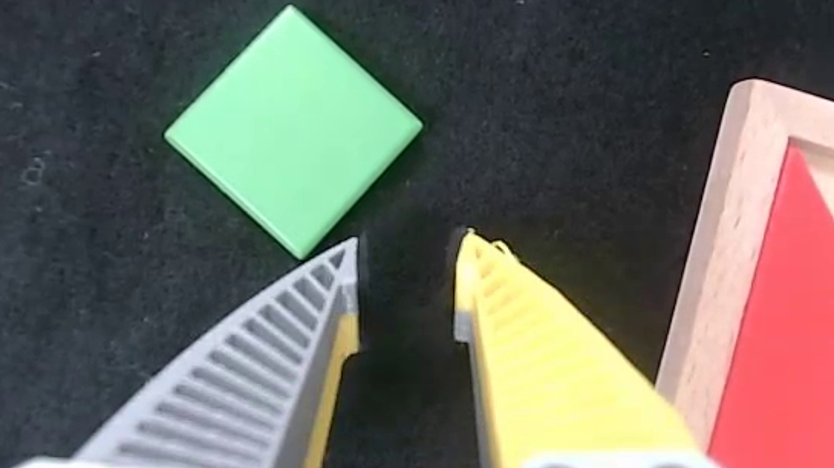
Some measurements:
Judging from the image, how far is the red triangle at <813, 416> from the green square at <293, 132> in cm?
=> 12.0
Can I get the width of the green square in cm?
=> 3.4
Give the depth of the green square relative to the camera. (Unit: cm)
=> 13.0
